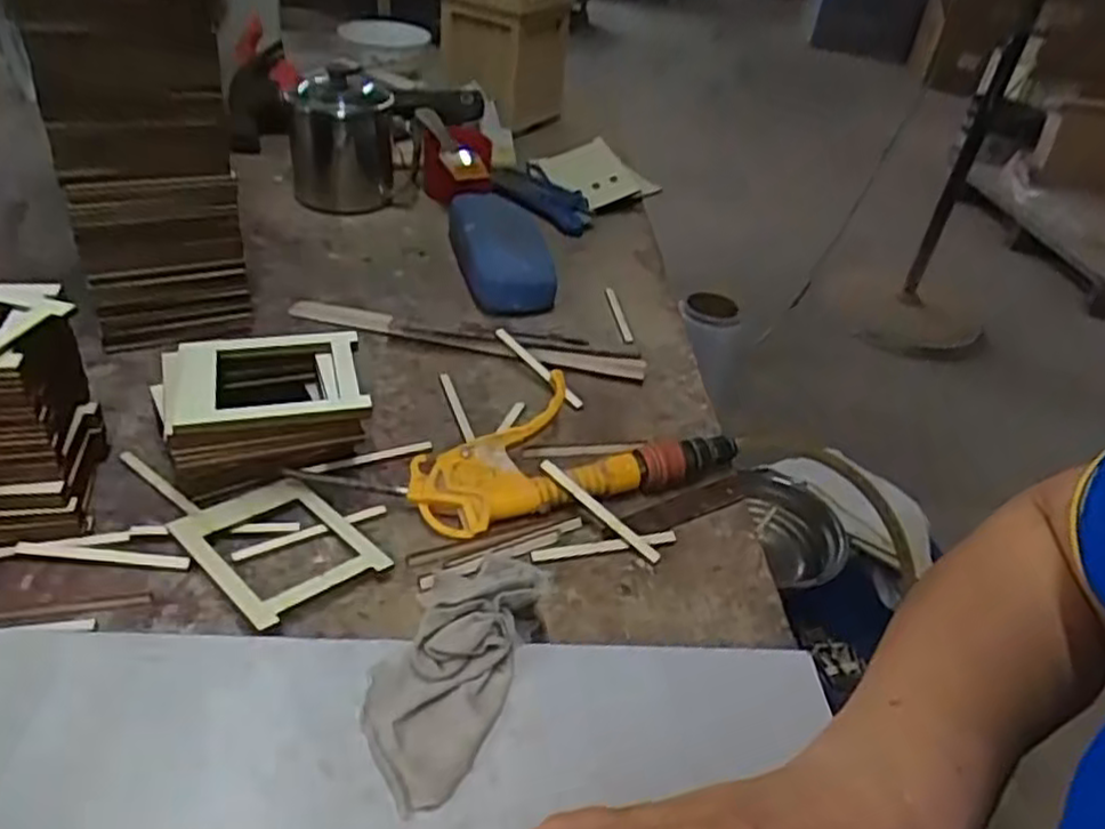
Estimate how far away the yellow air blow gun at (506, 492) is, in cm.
47.4
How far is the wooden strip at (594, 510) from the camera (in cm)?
44.1
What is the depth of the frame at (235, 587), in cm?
40.8
